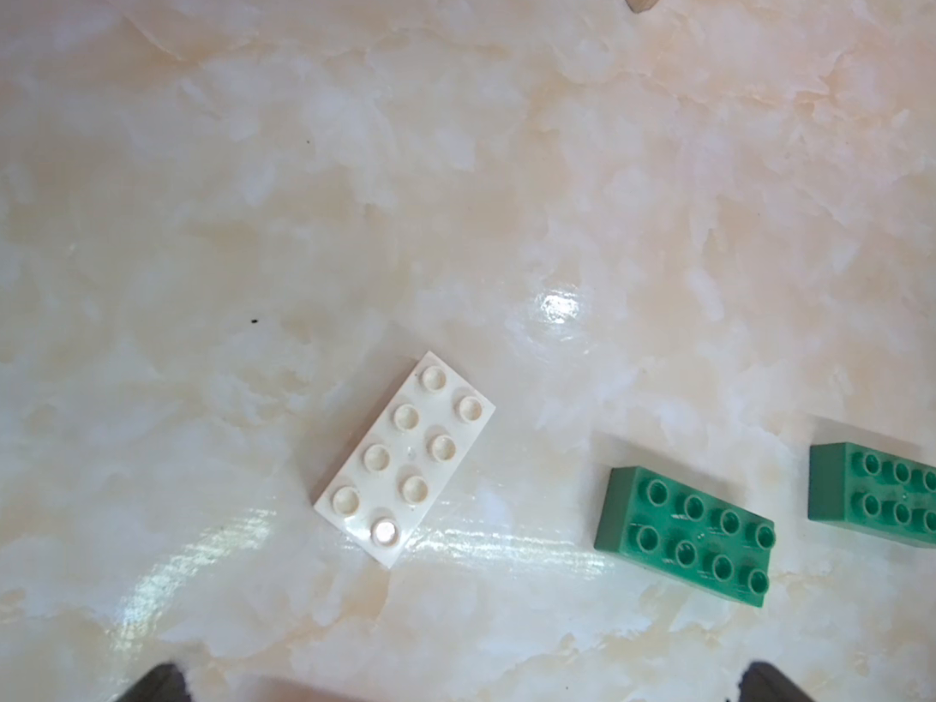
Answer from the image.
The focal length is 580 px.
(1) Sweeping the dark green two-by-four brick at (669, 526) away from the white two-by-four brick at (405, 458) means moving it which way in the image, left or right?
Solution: right
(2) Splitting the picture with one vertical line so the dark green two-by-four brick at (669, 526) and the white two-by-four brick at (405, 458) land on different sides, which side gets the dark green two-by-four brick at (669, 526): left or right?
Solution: right
